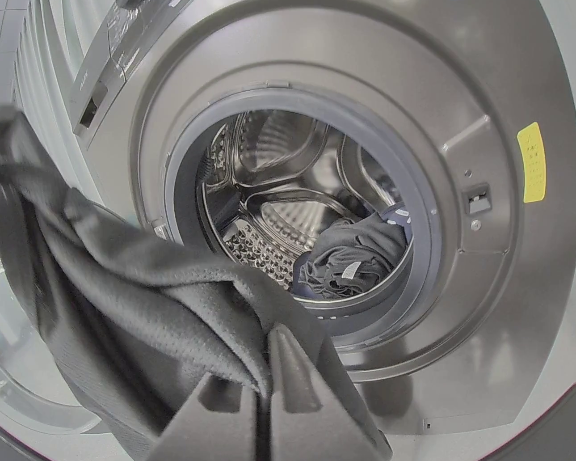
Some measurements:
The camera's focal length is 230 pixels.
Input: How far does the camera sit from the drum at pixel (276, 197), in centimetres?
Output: 57.0 cm.
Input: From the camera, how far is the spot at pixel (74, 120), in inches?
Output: 10.6 in.
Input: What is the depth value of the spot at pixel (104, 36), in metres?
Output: 0.179 m.
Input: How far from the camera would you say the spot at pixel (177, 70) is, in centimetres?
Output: 18.7 cm.
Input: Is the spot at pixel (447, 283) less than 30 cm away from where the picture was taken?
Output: Yes.
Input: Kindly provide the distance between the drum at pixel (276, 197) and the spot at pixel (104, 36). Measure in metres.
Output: 0.473 m.
